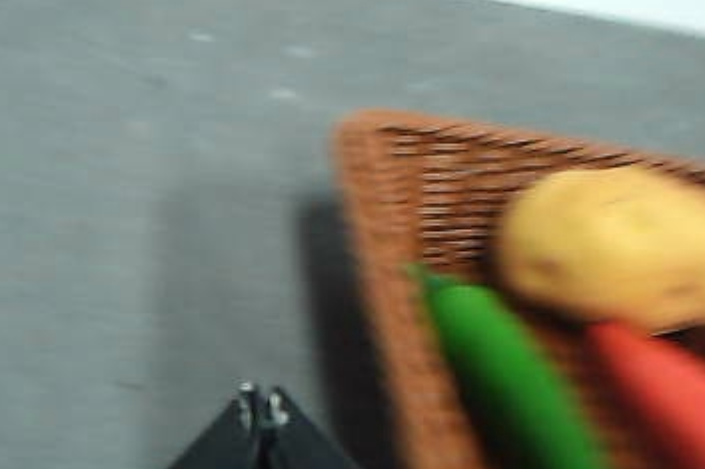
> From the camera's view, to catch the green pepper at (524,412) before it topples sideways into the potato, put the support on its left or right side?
right
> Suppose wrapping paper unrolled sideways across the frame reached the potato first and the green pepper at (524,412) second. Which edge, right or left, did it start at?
right
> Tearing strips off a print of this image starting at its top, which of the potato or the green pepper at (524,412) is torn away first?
the potato
